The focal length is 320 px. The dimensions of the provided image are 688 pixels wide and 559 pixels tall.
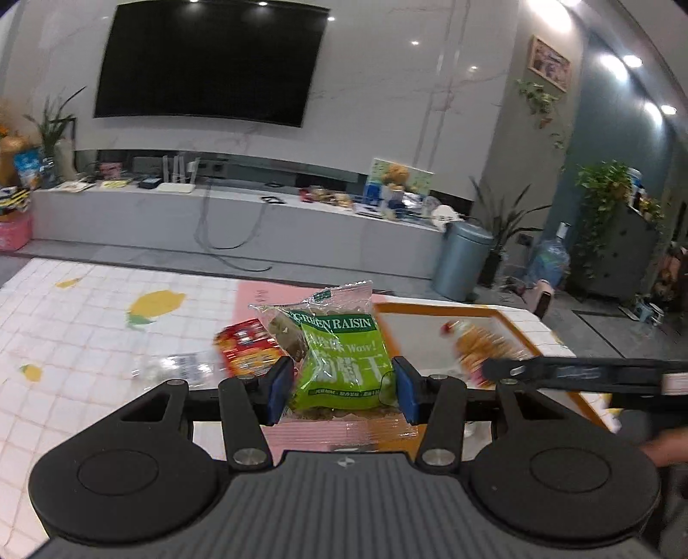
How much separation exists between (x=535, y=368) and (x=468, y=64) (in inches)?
80.73

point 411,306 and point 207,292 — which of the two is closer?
point 411,306

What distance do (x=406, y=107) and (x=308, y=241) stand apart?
3.132ft

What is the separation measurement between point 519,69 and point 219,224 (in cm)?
213.1

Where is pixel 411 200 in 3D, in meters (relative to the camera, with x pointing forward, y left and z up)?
(1.767, -0.378, 0.497)

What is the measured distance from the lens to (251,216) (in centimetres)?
148.9

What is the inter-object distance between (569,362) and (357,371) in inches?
4.88

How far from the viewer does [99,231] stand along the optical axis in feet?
4.33

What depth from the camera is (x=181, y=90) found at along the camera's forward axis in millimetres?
1242

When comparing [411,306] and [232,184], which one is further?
[232,184]

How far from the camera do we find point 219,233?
1.49m

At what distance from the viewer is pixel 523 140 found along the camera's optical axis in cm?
180.8

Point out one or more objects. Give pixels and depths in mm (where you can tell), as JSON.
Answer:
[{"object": "large dark television", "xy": [207, 65], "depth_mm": 1205}, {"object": "potted plant", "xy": [505, 219], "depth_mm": 1966}, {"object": "leafy plant", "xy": [54, 125]}, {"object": "trailing green plant", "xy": [604, 189], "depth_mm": 1897}, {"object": "grey round bin", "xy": [462, 260], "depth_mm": 1620}, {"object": "pale marble-look wall", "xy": [409, 108], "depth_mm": 1606}]

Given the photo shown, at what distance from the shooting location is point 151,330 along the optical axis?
40.4 centimetres

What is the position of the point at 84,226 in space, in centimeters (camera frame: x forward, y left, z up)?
(127.7, 140.3, 32.6)

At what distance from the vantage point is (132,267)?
129.1 cm

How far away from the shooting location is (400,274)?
1819 millimetres
